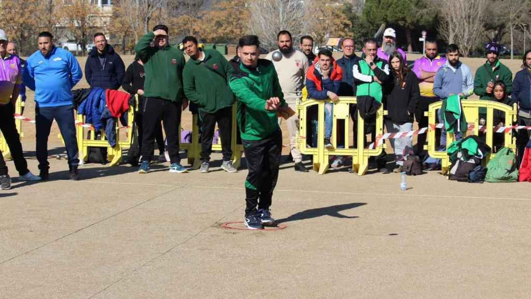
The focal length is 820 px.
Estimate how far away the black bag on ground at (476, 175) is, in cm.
1150.0
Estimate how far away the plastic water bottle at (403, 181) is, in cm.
1089.8
